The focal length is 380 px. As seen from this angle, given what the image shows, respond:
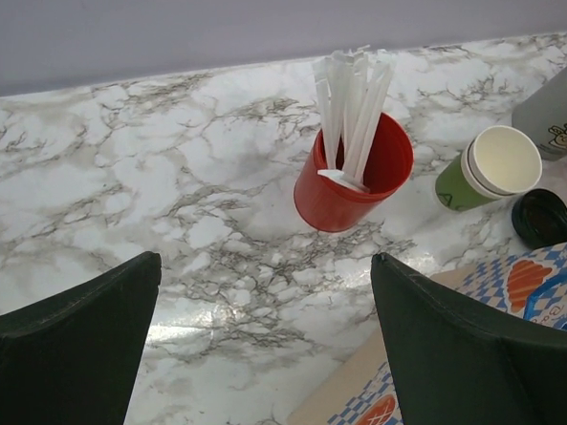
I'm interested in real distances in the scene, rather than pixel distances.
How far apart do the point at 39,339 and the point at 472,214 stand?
592mm

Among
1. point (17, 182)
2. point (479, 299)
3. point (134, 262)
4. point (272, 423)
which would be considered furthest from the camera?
point (17, 182)

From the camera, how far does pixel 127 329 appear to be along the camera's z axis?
11.6 cm

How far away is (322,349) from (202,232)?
21.8cm

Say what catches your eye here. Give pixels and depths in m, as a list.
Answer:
- cup (493, 166): 0.446 m

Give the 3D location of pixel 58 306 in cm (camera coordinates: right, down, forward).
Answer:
(-5.4, 2.3, 8.9)

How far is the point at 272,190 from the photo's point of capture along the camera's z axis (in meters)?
0.532

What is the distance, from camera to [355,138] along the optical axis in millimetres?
421

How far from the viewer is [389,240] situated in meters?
0.533

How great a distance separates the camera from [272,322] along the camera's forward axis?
47.9 cm

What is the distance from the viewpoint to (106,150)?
518mm

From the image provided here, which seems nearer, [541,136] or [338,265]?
[338,265]

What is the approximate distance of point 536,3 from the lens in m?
0.619

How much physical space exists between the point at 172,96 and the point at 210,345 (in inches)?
14.11

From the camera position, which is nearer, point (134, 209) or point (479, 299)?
point (479, 299)

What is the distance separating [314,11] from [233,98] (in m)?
0.168

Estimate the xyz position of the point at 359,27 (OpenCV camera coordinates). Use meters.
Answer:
(0.119, -0.288, 0.579)

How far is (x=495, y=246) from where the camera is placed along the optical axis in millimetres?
552
